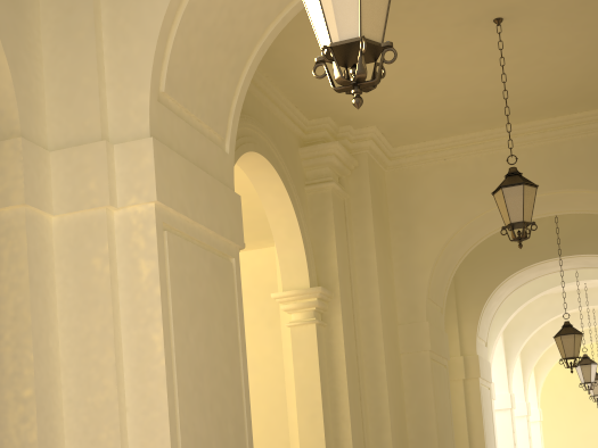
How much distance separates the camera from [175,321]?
6588 millimetres

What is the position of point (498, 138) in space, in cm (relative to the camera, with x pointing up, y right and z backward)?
(120, 285, -1466)

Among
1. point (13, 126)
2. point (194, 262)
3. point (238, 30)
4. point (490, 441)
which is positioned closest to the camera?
point (13, 126)

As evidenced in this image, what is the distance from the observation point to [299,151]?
44.7 feet

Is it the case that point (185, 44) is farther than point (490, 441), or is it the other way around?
point (490, 441)

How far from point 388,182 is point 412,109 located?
1.74m

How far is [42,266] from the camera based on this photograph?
21.3 feet

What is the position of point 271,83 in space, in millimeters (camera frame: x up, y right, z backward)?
(1651, -325, -12520)

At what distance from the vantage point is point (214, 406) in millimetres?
6929

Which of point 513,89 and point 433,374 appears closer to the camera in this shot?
point 513,89

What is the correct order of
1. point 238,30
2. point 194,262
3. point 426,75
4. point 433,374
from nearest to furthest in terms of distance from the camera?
1. point 194,262
2. point 238,30
3. point 426,75
4. point 433,374

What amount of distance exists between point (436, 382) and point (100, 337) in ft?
29.5

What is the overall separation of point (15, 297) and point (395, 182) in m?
9.45

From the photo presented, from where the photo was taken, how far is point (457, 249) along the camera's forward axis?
15368 millimetres

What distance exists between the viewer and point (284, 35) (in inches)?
448

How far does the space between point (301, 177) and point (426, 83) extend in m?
2.02

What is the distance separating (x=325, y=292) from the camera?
12.9 m

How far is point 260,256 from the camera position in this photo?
2057cm

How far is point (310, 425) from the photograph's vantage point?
12.5 m

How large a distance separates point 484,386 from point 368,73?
8.76 metres

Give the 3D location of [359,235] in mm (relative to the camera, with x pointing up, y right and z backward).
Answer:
(-175, 842, -14091)

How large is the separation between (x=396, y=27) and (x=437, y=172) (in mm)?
3944

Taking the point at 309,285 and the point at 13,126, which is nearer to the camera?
the point at 13,126
